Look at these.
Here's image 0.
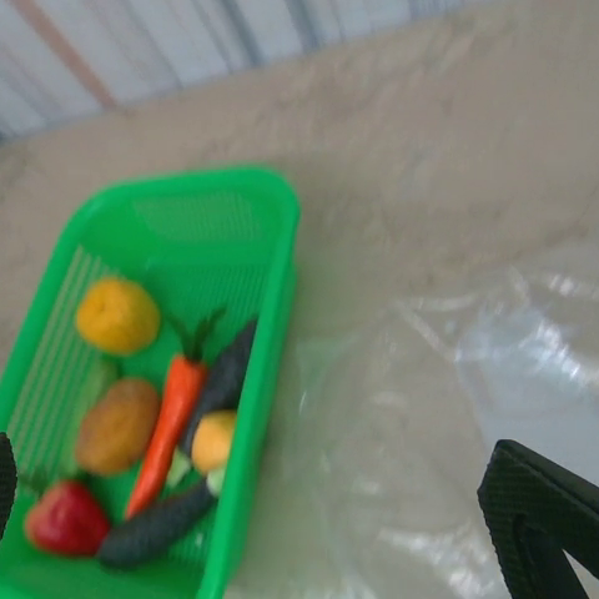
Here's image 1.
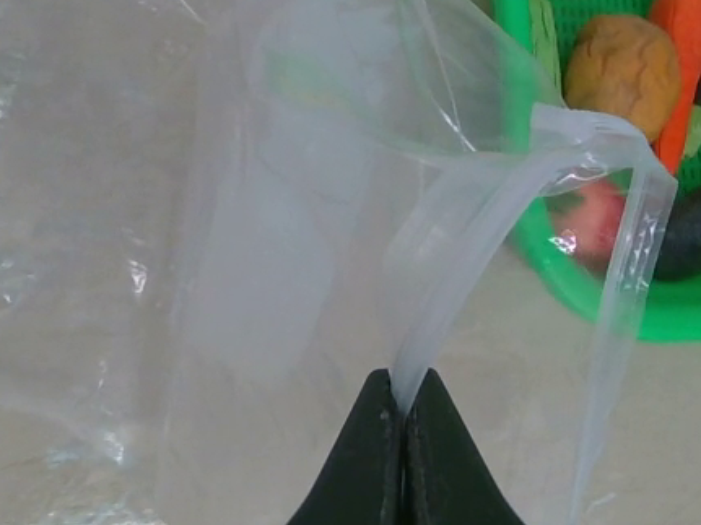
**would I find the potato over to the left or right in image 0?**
Left.

